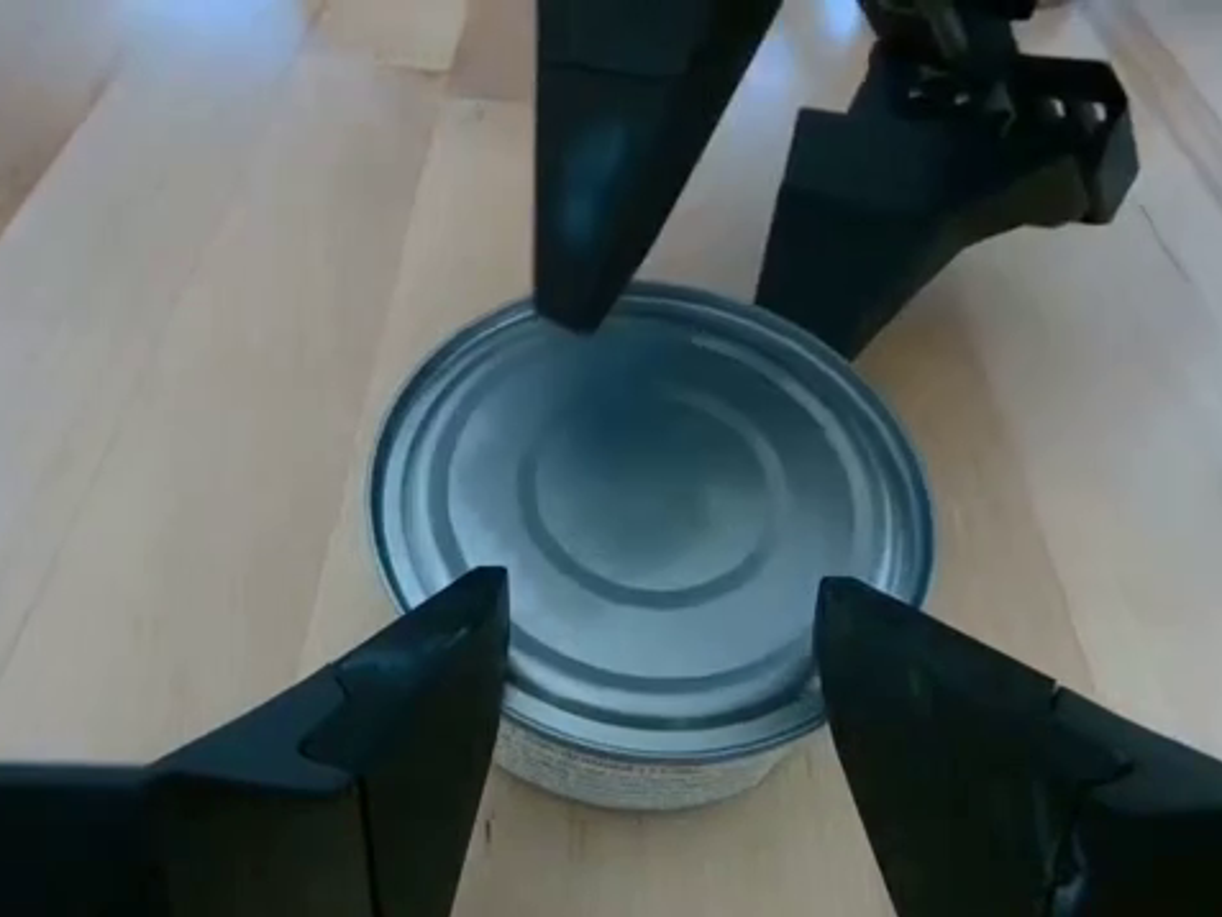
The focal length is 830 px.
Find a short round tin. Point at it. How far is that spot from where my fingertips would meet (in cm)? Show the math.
Where the fingertips would meet: pixel (663, 614), depth ~ 11.0 cm
Short round tin: pixel (662, 462), depth ~ 12.3 cm
Forward = object depth - fingertip depth = 12.3 - 11.0 = 1.3 cm
Right of the fingertips ~ 0.1 cm
Down from the fingertips ~ -2.0 cm
Total distance = sqrt(forward**2 + right**2 + down**2) = sqrt(1.3**2 + 0.1**2 + (-2.0)**2) = 2.4 cm
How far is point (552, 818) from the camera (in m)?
0.131
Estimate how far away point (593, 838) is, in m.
0.130
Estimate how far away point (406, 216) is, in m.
0.213
